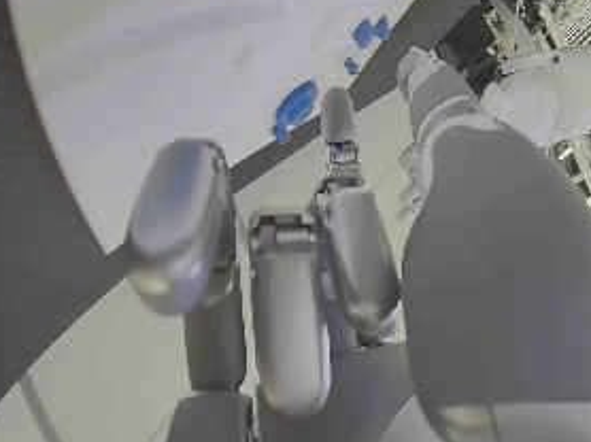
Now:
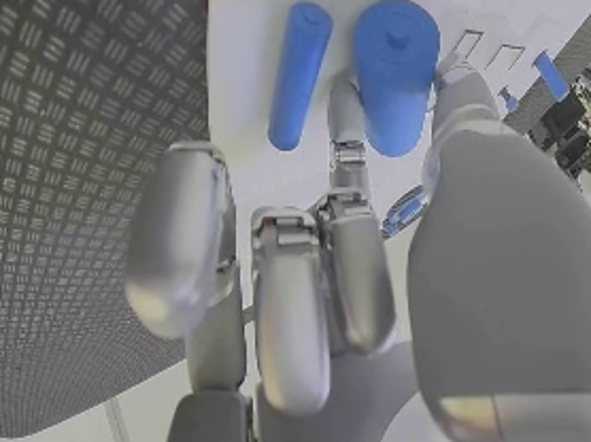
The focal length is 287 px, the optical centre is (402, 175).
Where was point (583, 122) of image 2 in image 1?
[492, 48]
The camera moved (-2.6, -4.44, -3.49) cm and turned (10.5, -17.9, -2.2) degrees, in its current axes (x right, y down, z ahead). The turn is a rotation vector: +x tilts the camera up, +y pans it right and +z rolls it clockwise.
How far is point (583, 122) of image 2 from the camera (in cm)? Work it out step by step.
Same point in image 1: (492, 48)
Lens distortion: too large to triangulate
Depth by eye ≈ 154.7 cm
